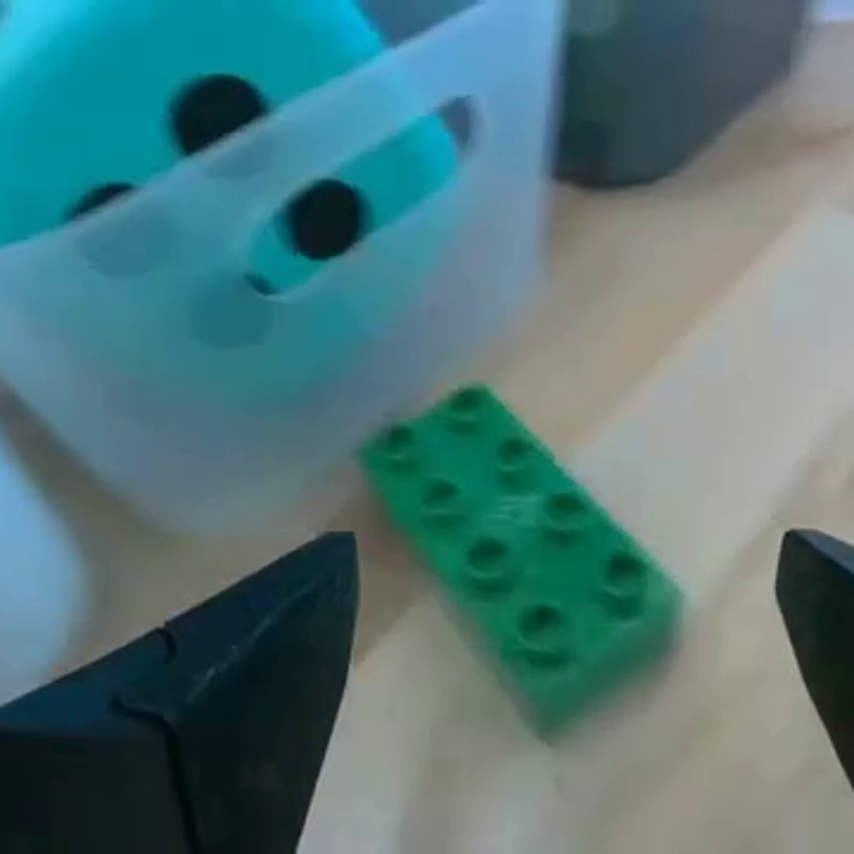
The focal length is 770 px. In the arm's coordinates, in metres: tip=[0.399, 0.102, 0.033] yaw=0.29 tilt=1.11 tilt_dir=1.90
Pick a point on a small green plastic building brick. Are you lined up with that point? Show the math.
Small green plastic building brick: at (523, 553)
Where the gripper would land if lowered straight down: (582, 630)
Gap right in the picture ≈ -0.010 m
Gap up in the picture ≈ 0.013 m
Picture right, in the arm's axes = (cos(yaw), sin(yaw)) = (cos(0.29), sin(0.29)) = (0.958, 0.286)
Picture up, in the arm's axes = (-sin(yaw), cos(yaw)) = (-0.286, 0.958)
Move = gap right × picture right + gap up × picture up = -0.010 × (0.958, 0.286) + 0.013 × (-0.286, 0.958) = (-0.013, 0.010) m
Target = tip + move = (0.399, 0.102) + (-0.013, 0.010) = (0.386, 0.112) m
Distance to move = √((-0.013)² + 0.010²) = 0.016 m
Lined up (within 0.02 m)? 0.016 < 0.02, so yes
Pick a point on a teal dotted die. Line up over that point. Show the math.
Teal dotted die: at (153, 119)
Where the gripper would land if lowered straight down: (582, 630)
Gap right in the picture ≈ -0.063 m
Gap up in the picture ≈ 0.057 m
Picture right, in the arm's axes = (cos(yaw), sin(yaw)) = (cos(0.29), sin(0.29)) = (0.958, 0.286)
Picture up, in the arm's axes = (-sin(yaw), cos(yaw)) = (-0.286, 0.958)
Move = gap right × picture right + gap up × picture up = -0.063 × (0.958, 0.286) + 0.057 × (-0.286, 0.958) = (-0.077, 0.037) m
Target = tip + move = (0.399, 0.102) + (-0.077, 0.037) = (0.322, 0.139) m
Distance to move = √((-0.077)² + 0.037²) = 0.085 m
Lined up before moving (within 0.02 m)? 0.085 ≥ 0.02, so no
